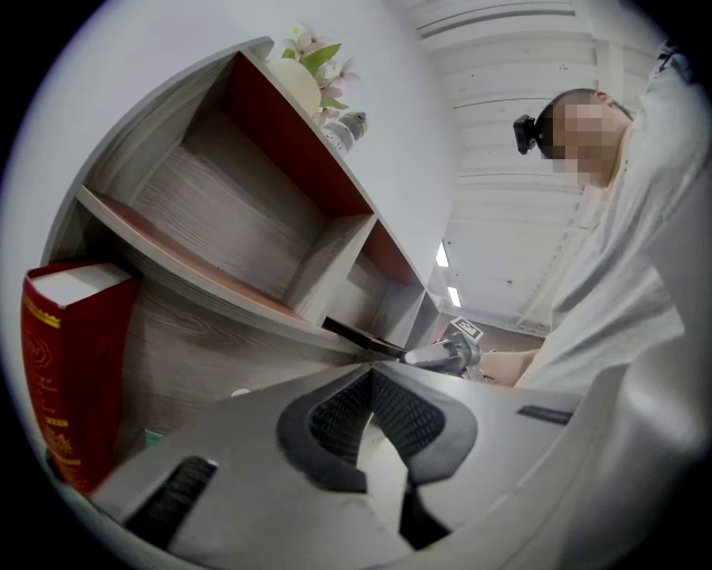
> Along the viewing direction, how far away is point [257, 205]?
240 mm.
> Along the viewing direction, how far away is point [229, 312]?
227 mm.
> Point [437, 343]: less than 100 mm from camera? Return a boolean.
False
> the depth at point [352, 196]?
252 mm.
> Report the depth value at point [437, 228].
849 mm.
